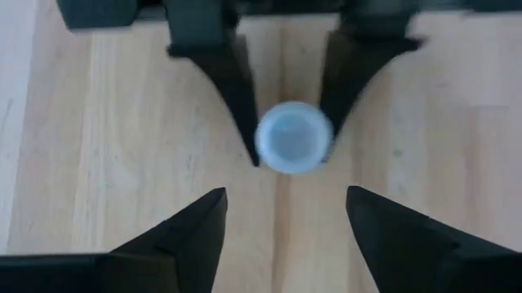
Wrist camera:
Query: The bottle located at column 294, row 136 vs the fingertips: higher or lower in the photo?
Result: higher
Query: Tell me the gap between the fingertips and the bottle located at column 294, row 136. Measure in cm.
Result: around 2.6 centimeters
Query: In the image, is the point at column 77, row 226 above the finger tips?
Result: no
